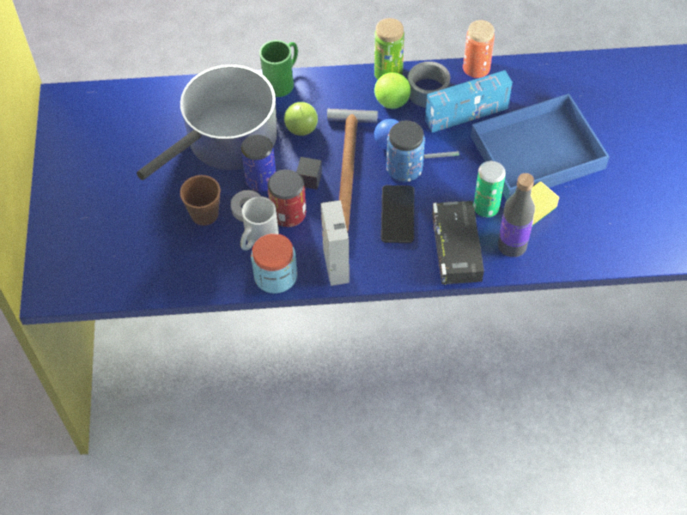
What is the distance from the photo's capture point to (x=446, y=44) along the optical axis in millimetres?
3579

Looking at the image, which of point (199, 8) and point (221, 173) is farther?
point (199, 8)

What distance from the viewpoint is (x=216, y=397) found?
9.683ft

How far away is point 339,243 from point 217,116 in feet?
1.756

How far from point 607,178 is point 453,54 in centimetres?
121.2

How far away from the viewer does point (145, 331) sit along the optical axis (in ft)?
10.026

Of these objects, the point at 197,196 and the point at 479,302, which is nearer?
the point at 197,196

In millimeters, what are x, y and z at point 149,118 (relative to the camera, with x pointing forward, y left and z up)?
(2559, 432, 309)

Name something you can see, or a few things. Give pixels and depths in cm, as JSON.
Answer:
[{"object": "cube", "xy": [310, 172], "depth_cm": 241.9}, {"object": "bottle", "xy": [517, 219], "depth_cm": 223.8}]

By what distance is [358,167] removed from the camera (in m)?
2.480

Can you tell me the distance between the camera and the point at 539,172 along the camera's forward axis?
246.3 centimetres

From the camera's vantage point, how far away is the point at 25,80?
2.476 metres

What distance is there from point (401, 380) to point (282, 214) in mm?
786

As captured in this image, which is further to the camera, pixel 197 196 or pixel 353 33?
pixel 353 33

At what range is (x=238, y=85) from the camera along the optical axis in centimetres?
253.6

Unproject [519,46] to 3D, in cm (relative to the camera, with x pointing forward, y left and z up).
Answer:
(356.9, -54.7, 65.6)

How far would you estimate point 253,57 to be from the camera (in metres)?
3.559

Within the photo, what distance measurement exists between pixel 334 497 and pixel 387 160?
2.903 feet
